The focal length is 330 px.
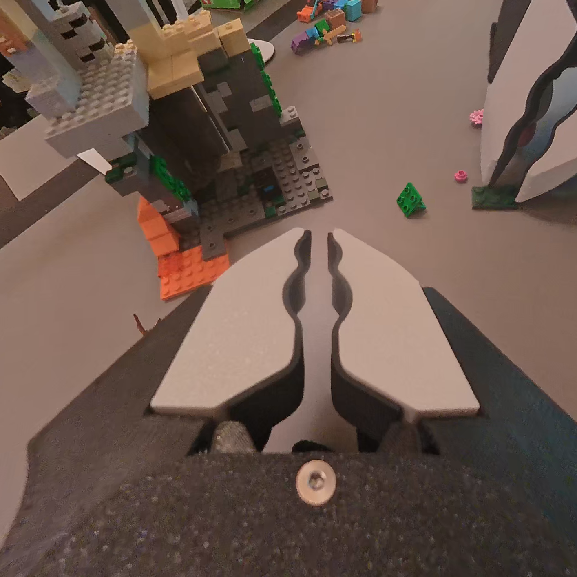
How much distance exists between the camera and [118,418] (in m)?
0.07

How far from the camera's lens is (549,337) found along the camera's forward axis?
0.477ft

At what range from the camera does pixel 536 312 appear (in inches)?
5.97

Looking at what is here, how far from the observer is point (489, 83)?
0.521 feet

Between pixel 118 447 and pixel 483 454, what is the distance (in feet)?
0.21

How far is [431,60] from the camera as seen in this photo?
258mm

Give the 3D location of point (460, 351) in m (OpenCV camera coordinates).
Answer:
(0.040, 0.014, 0.074)

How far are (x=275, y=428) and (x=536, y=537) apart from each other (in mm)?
135

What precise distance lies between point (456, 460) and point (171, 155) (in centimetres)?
24.9

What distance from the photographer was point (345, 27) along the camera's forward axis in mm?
308

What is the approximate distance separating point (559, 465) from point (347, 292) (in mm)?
57

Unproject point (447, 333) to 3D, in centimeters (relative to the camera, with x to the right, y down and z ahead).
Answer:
(3.9, 1.0, 7.8)

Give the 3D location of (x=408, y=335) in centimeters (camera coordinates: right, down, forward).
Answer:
(2.9, 1.1, 7.8)

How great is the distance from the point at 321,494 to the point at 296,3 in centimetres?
51.1

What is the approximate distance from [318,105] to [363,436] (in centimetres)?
26.0

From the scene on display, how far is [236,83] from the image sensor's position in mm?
221

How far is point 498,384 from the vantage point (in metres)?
0.07

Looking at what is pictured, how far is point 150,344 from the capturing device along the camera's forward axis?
81 mm
